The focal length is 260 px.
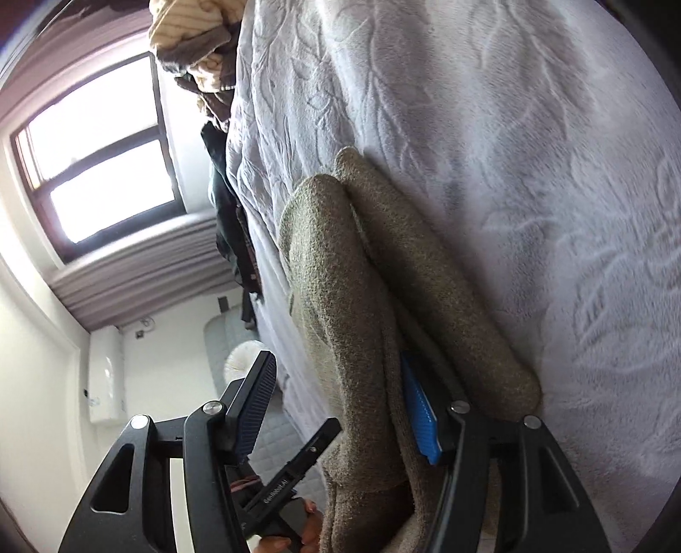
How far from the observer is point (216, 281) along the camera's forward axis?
6.943 ft

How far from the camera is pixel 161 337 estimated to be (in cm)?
184.7

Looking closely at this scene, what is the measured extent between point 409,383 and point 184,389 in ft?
6.563

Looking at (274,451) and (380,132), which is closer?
(380,132)

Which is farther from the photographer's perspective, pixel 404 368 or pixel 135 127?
pixel 135 127

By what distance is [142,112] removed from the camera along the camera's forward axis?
102.5cm

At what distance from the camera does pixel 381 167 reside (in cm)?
10.8

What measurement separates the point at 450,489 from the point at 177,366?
2.133 metres

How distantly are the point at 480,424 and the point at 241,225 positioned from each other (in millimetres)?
756

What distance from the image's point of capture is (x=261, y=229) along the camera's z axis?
1.722 ft

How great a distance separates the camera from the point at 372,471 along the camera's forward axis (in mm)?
93

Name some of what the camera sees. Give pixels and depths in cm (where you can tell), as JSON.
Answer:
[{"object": "folded knit", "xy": [340, 323], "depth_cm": 9.8}, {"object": "window", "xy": [98, 157]}, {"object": "wall radiator", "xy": [104, 378]}]

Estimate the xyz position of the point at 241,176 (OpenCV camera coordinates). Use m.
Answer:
(-0.201, -0.248, 0.510)

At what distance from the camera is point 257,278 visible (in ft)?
2.572

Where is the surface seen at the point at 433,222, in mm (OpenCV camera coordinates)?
(37, -26, 93)

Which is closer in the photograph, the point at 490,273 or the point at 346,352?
the point at 490,273

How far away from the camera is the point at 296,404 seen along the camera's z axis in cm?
108.1

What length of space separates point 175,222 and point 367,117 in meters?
1.893
